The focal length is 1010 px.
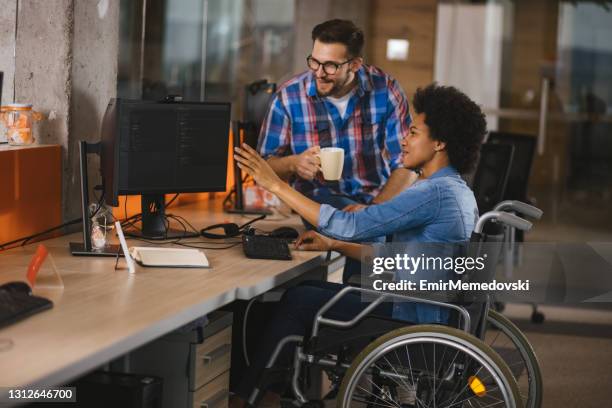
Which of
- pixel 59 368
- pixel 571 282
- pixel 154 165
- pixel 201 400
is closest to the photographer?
pixel 59 368

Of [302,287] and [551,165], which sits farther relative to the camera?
[551,165]

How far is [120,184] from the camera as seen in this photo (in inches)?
144

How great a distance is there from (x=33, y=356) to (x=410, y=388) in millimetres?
1371

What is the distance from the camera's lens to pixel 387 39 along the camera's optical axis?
385 inches

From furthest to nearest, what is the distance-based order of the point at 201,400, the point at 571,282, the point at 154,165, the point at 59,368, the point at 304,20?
1. the point at 304,20
2. the point at 571,282
3. the point at 154,165
4. the point at 201,400
5. the point at 59,368

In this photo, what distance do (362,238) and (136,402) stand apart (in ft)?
3.12

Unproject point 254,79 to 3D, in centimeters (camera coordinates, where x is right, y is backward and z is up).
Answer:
(-41, -812, 100)

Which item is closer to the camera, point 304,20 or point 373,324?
point 373,324

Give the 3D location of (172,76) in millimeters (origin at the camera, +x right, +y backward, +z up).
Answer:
(-852, -6457, 814)

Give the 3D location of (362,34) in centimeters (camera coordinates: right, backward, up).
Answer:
(23, -416, 70)

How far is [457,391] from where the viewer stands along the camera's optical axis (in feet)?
10.0

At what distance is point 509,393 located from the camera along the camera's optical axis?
286 cm

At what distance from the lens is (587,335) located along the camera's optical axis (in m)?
6.02

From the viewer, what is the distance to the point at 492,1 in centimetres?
1027

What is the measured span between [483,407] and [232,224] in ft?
4.03

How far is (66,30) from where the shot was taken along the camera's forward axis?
3.79m

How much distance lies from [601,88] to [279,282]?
756 cm

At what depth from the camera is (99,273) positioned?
304 cm

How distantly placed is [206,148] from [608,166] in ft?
23.3

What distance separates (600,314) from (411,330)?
4.13m

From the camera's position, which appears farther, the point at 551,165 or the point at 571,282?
the point at 551,165

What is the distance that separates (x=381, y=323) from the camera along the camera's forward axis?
10.4ft
